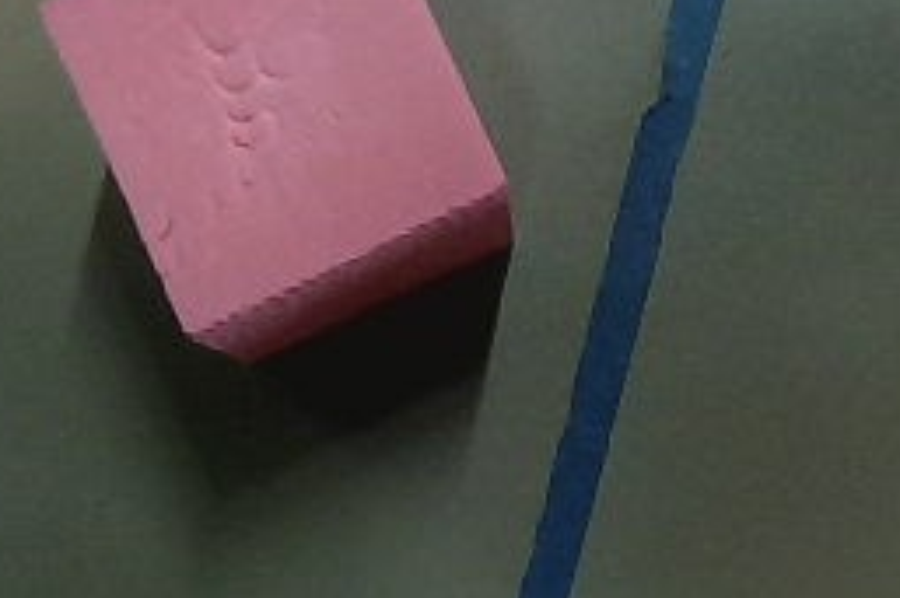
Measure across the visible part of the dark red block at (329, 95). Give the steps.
True size: about 6.1 cm
Opposite edges: (121, 189), (447, 43)
Size in the image = sqrt((447 - 121)^2 + (189 - 43)^2) = 357 px
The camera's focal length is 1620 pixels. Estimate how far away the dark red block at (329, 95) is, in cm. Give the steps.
Distance from the camera = focal length * true size / size in the image = 1620 * 6.1 / 357 = 27.7 cm
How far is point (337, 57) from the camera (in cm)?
27.4
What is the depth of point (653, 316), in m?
0.333
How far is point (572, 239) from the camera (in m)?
0.332
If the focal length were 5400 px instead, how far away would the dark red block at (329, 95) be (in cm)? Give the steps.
Distance from the camera = focal length * true size / size in the image = 5400 * 6.1 / 357 = 92.3 cm
